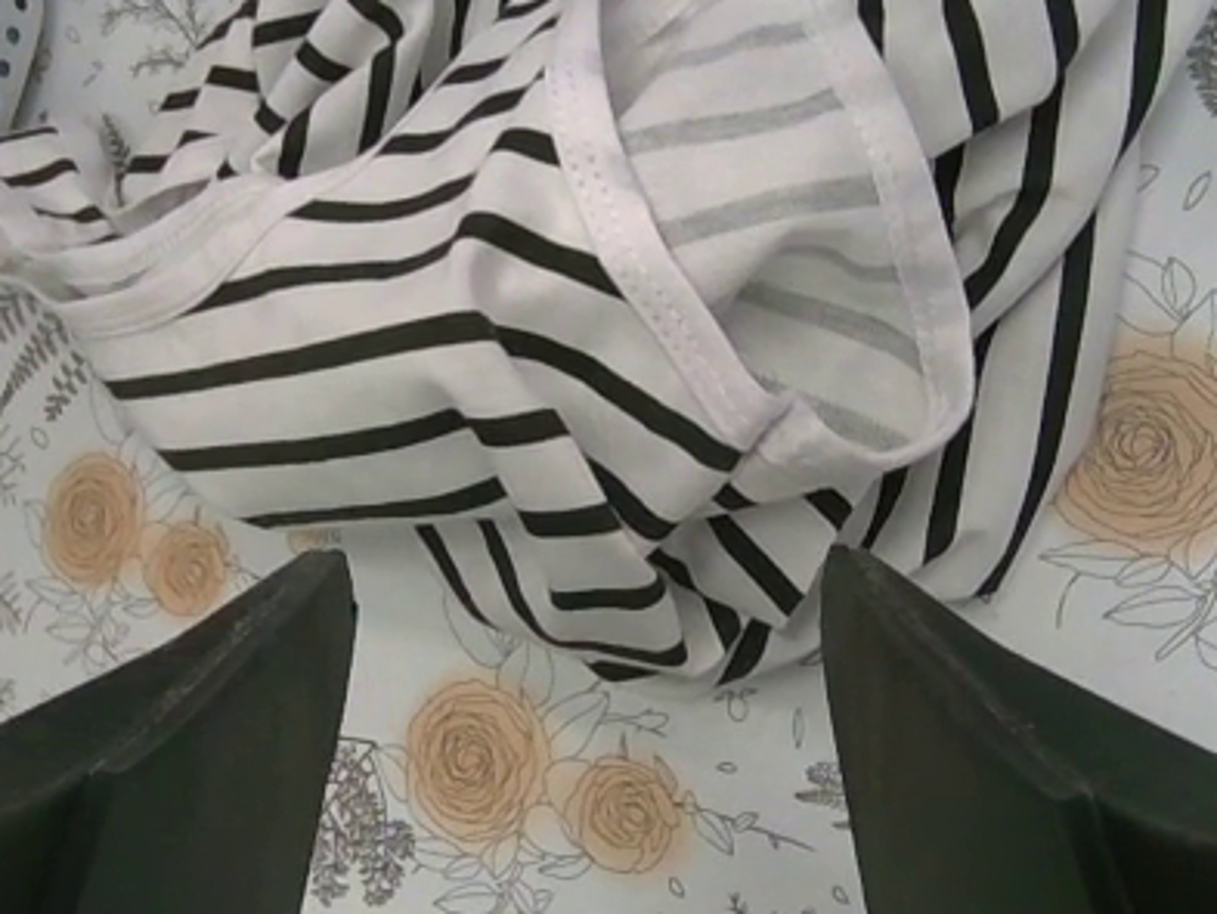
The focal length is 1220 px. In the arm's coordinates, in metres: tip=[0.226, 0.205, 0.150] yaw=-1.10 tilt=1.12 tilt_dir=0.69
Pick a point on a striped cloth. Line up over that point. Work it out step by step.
Striped cloth: at (633, 212)
Spot straight below the gripper: (792, 611)
Gap right in the image: about -0.013 m
Gap up in the image: about 0.065 m
Image right, in the arm's axes = (cos(yaw), sin(yaw)) = (cos(-1.10), sin(-1.10)) = (0.454, -0.891)
Image up, in the arm's axes = (-sin(yaw), cos(yaw)) = (0.891, 0.454)
Move = gap right * image right + gap up * image up = -0.013 * (0.454, -0.891) + 0.065 * (0.891, 0.454) = (0.052, 0.041) m
Target = tip + move = (0.226, 0.205) + (0.052, 0.041) = (0.278, 0.246) m
Distance to move = sqrt(0.052^2 + 0.041^2) = 0.066 m
Already lined up (within 0.02 m)? 0.066 >= 0.02, so no
